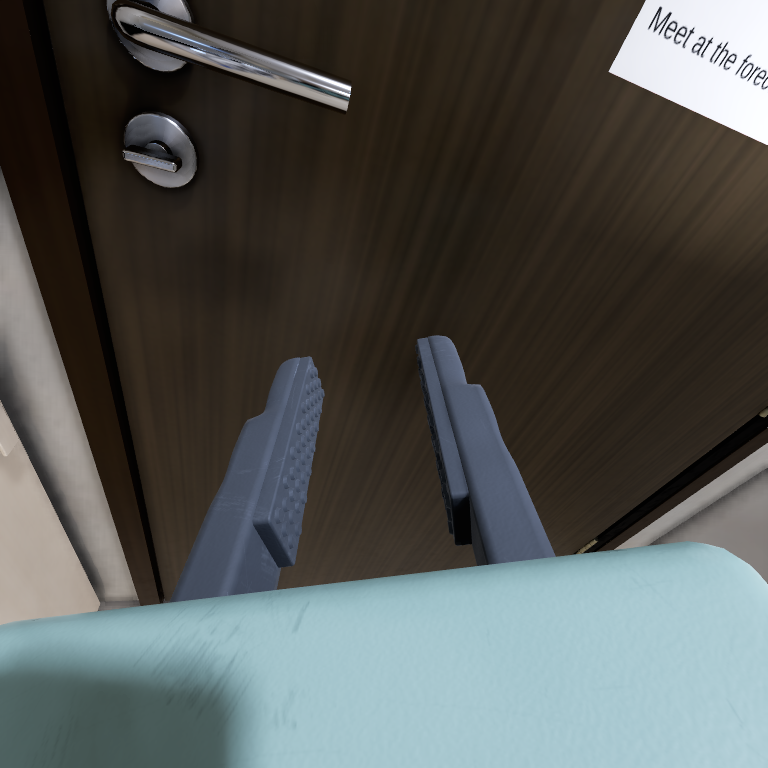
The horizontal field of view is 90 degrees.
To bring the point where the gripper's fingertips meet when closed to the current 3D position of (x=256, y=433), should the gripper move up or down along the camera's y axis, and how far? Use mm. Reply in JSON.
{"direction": "down", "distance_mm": 25}

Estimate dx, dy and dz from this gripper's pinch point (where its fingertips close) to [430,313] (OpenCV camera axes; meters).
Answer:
(0.060, -0.069, 0.311)

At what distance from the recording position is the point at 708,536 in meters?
0.941

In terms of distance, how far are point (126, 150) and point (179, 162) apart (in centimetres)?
3.4

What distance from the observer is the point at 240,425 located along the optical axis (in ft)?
1.733

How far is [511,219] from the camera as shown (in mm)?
382

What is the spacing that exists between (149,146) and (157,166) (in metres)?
0.021

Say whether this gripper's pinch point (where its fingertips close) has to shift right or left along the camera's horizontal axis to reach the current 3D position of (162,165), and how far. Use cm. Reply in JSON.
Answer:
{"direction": "left", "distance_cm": 15.8}

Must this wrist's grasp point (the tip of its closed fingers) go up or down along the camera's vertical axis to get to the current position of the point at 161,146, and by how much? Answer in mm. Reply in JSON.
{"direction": "up", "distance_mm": 166}

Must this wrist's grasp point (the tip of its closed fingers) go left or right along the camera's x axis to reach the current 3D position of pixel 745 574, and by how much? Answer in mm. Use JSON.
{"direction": "right", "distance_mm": 39}

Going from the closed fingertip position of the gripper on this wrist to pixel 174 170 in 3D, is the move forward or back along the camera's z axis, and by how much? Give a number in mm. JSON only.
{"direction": "forward", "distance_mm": 150}

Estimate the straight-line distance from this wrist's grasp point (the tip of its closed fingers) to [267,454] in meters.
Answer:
0.062

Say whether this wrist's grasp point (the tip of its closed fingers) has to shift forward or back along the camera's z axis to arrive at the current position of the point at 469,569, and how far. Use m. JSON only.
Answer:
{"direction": "back", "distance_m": 0.093}

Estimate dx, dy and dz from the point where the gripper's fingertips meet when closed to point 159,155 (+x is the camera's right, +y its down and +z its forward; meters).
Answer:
(-0.162, -0.157, 0.148)

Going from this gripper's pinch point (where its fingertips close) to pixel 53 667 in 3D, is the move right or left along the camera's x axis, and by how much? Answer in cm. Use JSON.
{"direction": "left", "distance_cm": 2.8}

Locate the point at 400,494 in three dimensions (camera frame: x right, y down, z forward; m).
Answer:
(0.031, 0.206, 0.707)

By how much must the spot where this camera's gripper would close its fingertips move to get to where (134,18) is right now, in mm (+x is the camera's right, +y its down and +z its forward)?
(-132, -188, 75)

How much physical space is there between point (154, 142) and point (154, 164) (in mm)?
22

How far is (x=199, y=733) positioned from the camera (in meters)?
0.032

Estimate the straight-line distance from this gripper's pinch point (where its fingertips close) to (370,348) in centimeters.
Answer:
33.5
